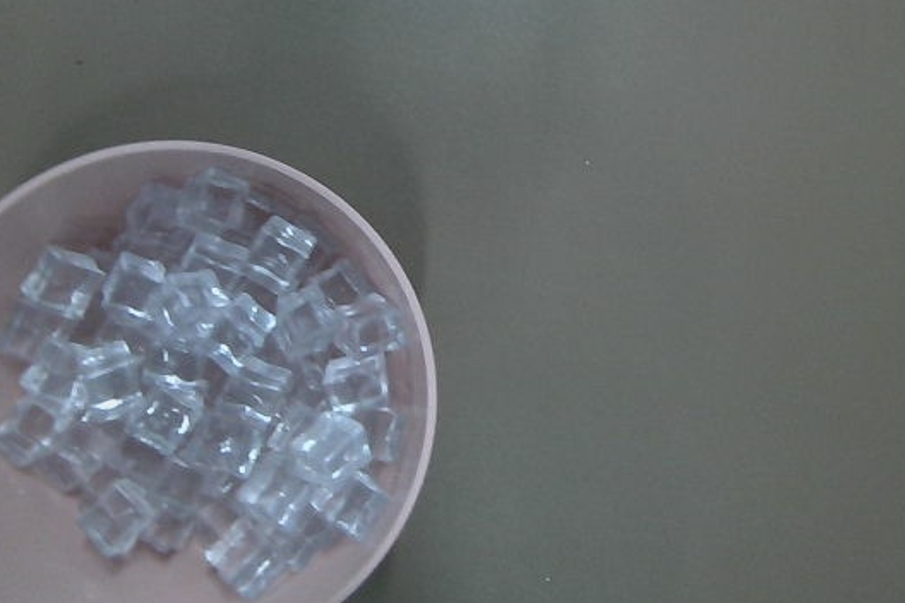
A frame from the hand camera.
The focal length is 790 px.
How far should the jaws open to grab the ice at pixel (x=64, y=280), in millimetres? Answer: 25 mm
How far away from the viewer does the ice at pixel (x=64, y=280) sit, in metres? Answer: 0.332 m
